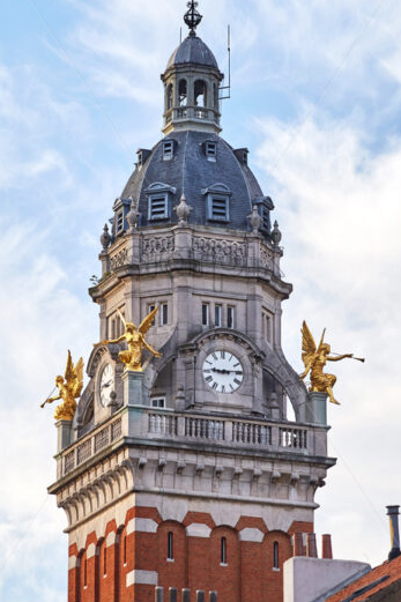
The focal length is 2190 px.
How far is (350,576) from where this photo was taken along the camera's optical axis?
6057cm

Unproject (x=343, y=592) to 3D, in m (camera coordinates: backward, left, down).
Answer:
(-57.64, -3.76, 7.65)

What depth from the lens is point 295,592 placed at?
2347 inches

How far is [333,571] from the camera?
6092cm

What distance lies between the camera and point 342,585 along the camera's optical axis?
5980cm

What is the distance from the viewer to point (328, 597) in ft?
194

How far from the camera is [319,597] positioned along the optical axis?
60.0 metres

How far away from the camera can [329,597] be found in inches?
2320

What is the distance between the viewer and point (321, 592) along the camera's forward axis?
6021 cm

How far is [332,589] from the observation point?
60.4 m
